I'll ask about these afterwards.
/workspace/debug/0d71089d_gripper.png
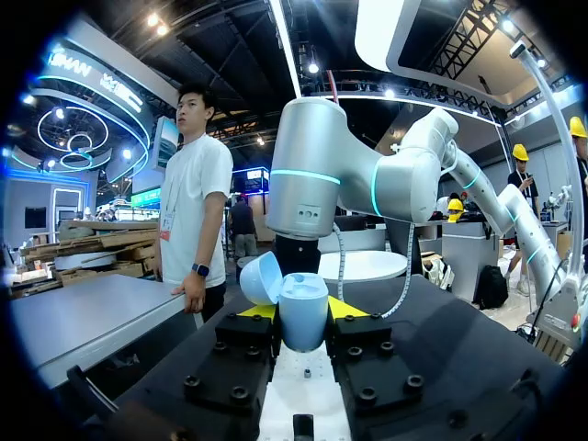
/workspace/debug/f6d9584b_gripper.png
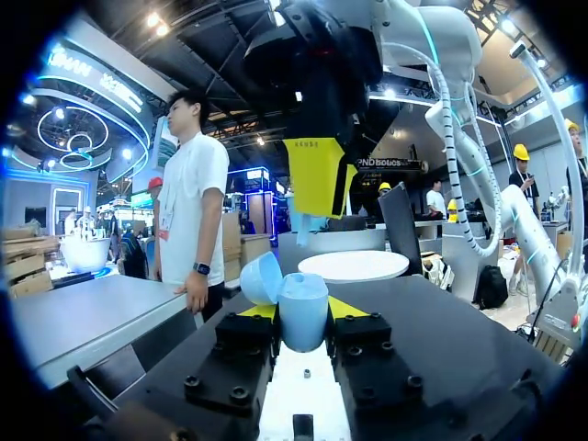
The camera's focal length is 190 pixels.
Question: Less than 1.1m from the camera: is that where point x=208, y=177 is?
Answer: yes

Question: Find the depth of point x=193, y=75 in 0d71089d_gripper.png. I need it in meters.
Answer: 2.93m

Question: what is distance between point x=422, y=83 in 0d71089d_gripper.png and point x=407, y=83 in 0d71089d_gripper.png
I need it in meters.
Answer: 0.31m

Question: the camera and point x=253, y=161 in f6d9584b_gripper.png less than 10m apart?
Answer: yes

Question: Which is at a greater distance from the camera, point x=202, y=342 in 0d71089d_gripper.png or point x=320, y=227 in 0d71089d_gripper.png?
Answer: point x=202, y=342 in 0d71089d_gripper.png

